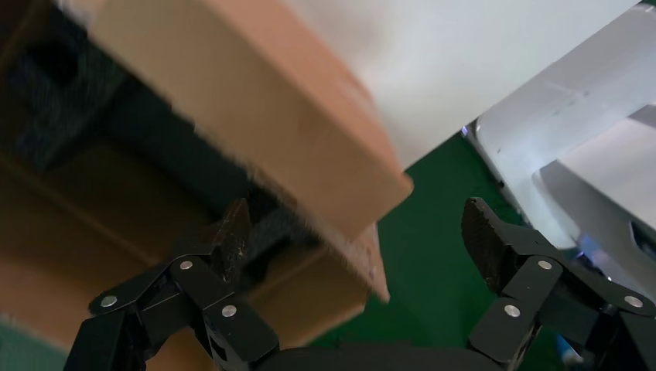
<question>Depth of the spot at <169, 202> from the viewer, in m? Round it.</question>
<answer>Around 0.47 m.</answer>
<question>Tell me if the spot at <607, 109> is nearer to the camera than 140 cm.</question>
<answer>yes</answer>
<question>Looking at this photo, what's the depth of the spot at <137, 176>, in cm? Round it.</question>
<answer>Looks like 45 cm.</answer>
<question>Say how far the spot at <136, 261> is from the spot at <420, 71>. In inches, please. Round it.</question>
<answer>roughly 17 in</answer>
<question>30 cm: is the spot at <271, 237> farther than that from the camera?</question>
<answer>yes</answer>
